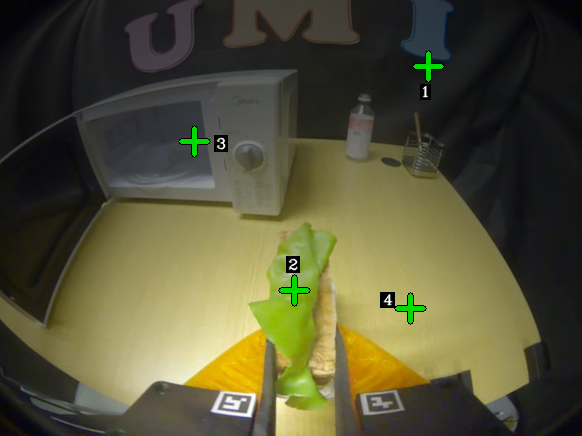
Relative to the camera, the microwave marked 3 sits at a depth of 521 millimeters.
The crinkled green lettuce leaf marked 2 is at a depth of 116 millimeters.
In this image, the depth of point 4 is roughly 270 millimeters.
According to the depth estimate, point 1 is 463 millimeters from the camera.
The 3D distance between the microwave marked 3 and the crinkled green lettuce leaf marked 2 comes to 528 millimeters.
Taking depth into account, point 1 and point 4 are 672 millimeters apart.
